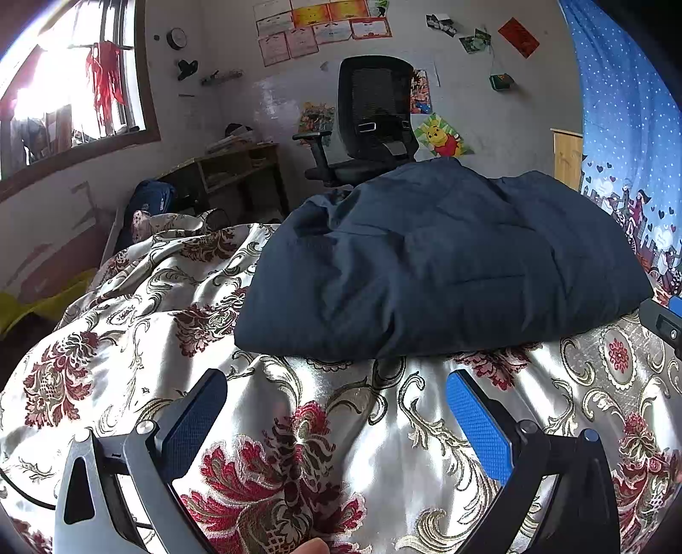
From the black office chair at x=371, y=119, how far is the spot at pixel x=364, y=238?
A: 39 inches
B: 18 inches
A
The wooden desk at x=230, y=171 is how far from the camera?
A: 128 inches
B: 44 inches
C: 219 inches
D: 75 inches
B
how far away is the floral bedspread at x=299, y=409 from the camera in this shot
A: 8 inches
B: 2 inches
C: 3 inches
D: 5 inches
A
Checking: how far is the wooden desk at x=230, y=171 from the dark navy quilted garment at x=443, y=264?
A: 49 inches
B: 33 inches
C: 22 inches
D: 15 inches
A
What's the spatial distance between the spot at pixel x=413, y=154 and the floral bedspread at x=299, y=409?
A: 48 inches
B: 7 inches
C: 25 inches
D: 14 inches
A
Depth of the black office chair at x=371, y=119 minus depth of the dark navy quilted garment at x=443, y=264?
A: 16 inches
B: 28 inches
B
